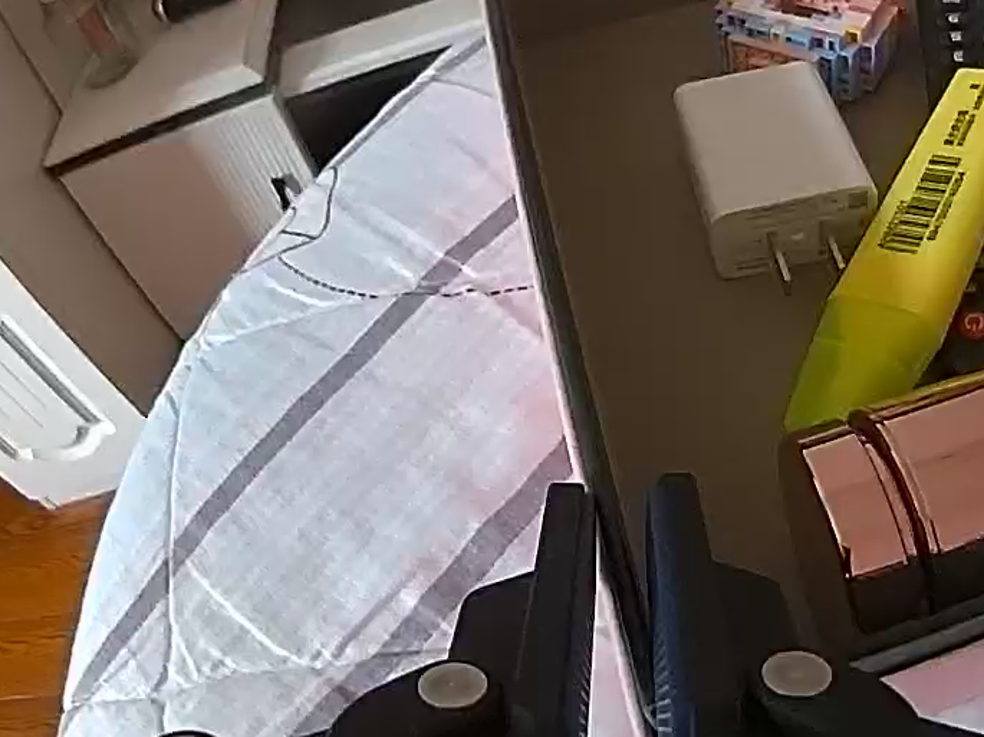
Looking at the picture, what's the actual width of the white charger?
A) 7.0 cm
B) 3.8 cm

B) 3.8 cm

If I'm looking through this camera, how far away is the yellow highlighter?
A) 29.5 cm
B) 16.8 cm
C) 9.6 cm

B) 16.8 cm

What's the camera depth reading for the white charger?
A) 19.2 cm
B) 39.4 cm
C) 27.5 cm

A) 19.2 cm

